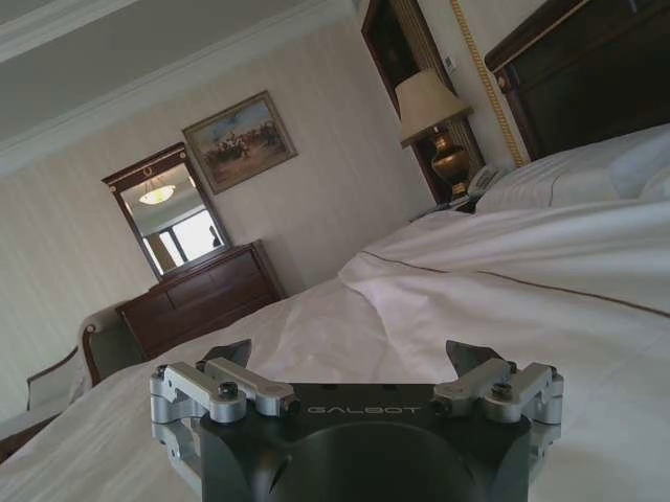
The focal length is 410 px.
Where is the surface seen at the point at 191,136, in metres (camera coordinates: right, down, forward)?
(-1.180, -1.002, 3.467)

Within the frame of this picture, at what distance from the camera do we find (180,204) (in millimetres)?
3491

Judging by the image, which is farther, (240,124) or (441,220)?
(240,124)

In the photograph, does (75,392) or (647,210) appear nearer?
(647,210)

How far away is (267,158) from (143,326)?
1686mm

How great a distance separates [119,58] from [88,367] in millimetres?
2216

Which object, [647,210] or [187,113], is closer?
[647,210]

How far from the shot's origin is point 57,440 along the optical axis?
1130 mm

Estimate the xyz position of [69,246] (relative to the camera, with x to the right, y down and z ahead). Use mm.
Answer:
(-2219, -70, 3468)

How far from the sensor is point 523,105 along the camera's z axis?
1.802 metres

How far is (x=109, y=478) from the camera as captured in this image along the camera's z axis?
692mm

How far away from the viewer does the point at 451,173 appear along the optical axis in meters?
2.330

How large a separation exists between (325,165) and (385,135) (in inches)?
23.39

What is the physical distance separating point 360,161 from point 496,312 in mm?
3249

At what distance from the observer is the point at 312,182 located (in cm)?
356.8

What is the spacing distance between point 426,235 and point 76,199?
3.431 m

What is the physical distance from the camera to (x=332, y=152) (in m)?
3.559

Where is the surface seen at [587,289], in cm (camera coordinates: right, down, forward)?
(23.7, 3.2, 37.4)

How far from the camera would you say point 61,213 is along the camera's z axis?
3445 millimetres

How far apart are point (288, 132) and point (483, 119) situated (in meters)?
1.785

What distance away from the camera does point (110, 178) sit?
3386mm

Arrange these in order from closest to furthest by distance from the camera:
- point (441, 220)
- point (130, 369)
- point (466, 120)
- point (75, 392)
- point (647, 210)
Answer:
point (647, 210) → point (441, 220) → point (130, 369) → point (466, 120) → point (75, 392)

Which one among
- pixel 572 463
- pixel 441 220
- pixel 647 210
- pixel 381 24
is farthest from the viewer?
pixel 381 24
